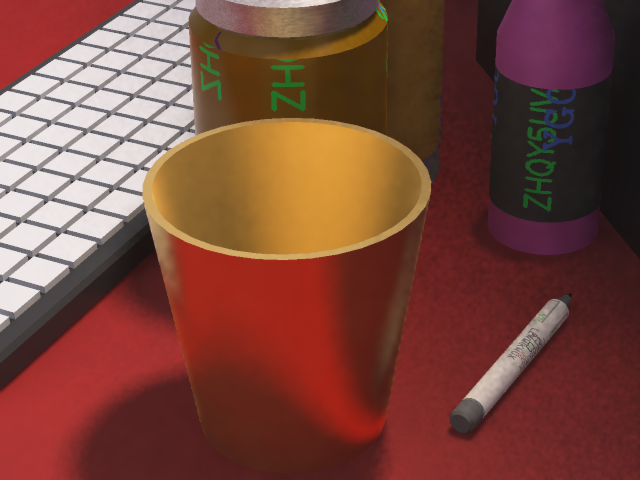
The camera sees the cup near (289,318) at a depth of 19 inches.
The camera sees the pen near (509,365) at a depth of 22 inches.
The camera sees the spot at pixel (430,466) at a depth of 21 inches.
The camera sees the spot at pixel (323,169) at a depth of 22 inches.
